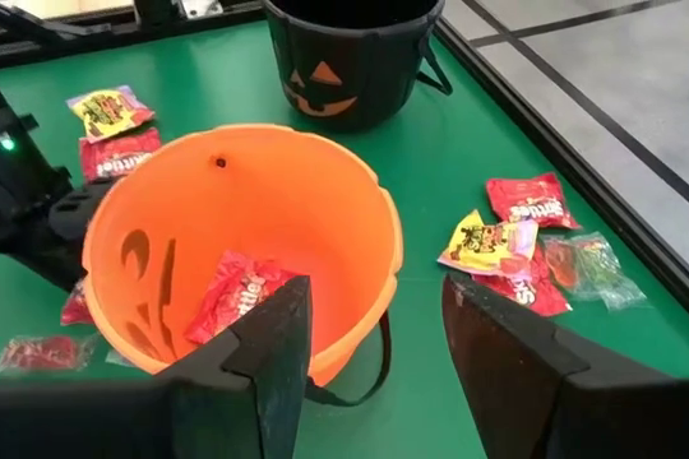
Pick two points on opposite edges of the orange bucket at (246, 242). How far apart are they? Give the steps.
True size ~ 17.3 cm
Edges: (85, 240), (402, 261)
Apparent size = sqrt((402 - 85)**2 + (261 - 240)**2) = 318 px
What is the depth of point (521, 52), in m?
2.058
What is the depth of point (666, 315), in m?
0.353
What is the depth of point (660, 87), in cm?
191.8
